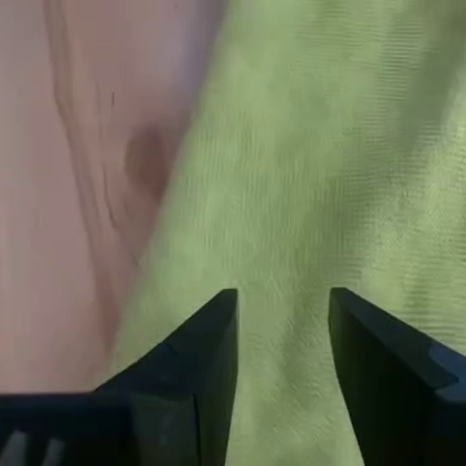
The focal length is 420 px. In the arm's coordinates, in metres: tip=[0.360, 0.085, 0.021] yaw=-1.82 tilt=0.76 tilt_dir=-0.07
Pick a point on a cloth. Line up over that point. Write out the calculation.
Cloth: at (410, 194)
Spot straight below the gripper: (291, 324)
Gap right in the picture ~ 0.043 m
Gap up in the picture ~ 0.043 m
Picture right, in the arm's axes = (cos(yaw), sin(yaw)) = (cos(-1.82), sin(-1.82)) = (-0.247, -0.969)
Picture up, in the arm's axes = (-sin(yaw), cos(yaw)) = (0.969, -0.247)
Move = gap right * picture right + gap up * picture up = 0.043 * (-0.247, -0.969) + 0.043 * (0.969, -0.247) = (0.031, -0.052) m
Target = tip + move = (0.360, 0.085) + (0.031, -0.052) = (0.391, 0.033) m
Distance to move = sqrt(0.031**2 + (-0.052)**2) = 0.061 m
Already lined up (within 0.02 m)? 0.061 >= 0.02, so no
